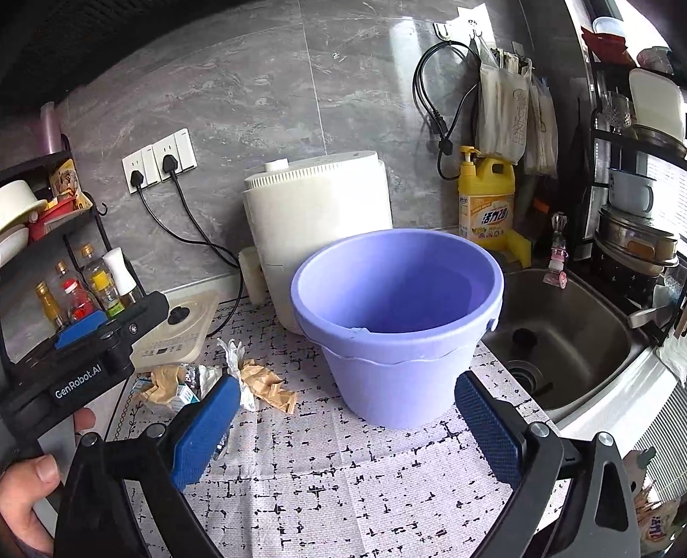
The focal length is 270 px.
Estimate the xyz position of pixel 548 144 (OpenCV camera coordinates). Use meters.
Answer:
(0.465, -0.319, 0.434)

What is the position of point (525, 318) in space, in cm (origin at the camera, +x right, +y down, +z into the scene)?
(42.2, 8.6, 52.6)

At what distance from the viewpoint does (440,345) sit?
166 millimetres

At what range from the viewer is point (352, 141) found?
0.497 metres

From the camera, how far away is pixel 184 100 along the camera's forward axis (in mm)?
389

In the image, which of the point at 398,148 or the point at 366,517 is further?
the point at 398,148

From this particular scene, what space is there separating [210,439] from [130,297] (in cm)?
60.5

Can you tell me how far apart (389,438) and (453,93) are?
0.646m

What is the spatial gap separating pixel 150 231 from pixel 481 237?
0.749 metres

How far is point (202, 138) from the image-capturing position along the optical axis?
0.438m

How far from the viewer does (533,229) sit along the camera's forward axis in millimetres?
570

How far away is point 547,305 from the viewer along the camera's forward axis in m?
0.494

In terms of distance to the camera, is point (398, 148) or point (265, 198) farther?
point (398, 148)

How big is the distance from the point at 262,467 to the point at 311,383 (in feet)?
0.445

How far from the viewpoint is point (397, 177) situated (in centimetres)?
54.4

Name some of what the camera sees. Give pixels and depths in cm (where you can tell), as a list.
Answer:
- dish rack (642, 148)
- yellow detergent bottle (486, 204): 51.3 cm
- sink (563, 328): 46.1 cm

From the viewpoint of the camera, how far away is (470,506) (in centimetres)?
16.9

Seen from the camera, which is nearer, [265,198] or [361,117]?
[265,198]
